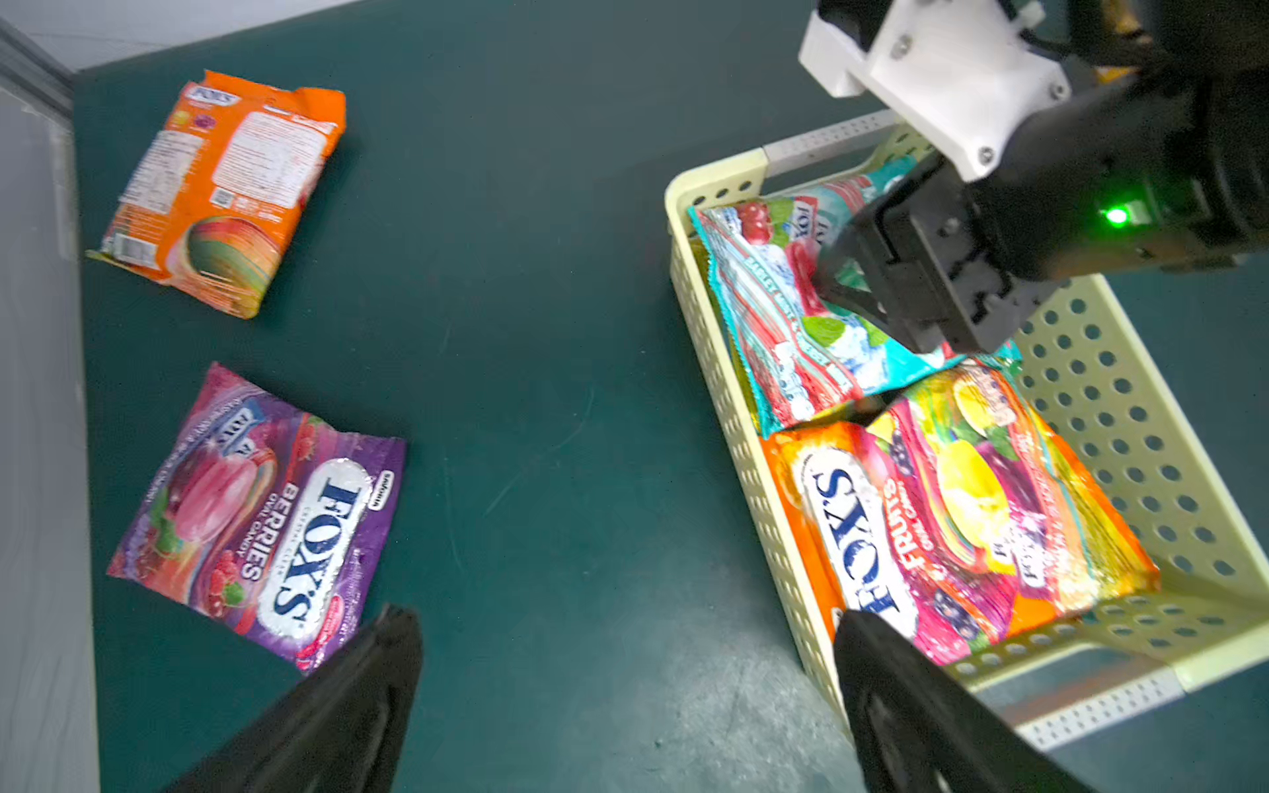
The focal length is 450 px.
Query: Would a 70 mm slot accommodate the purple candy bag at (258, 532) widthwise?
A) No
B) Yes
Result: A
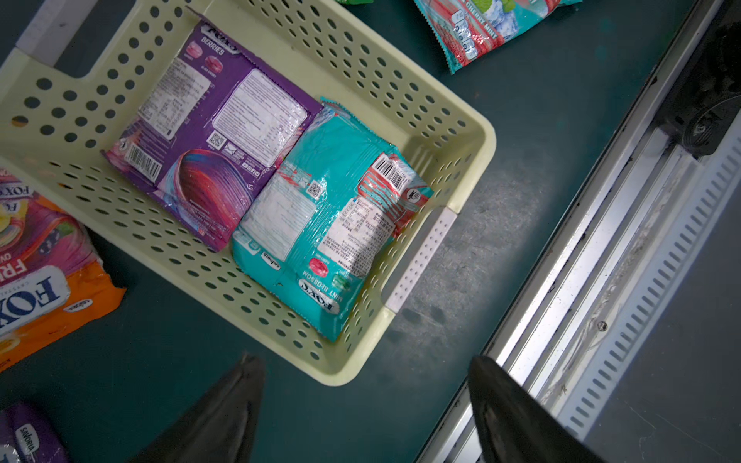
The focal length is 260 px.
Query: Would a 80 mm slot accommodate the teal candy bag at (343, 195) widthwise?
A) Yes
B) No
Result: B
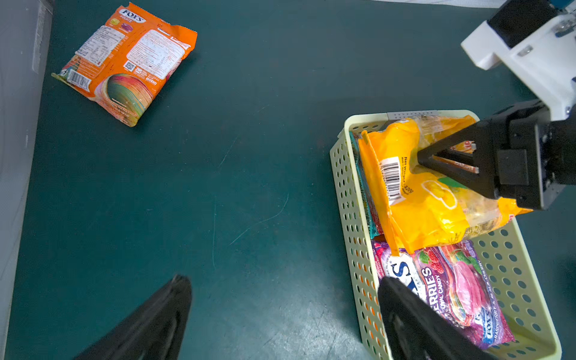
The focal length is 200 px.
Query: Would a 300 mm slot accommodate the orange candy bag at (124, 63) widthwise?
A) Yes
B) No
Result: A
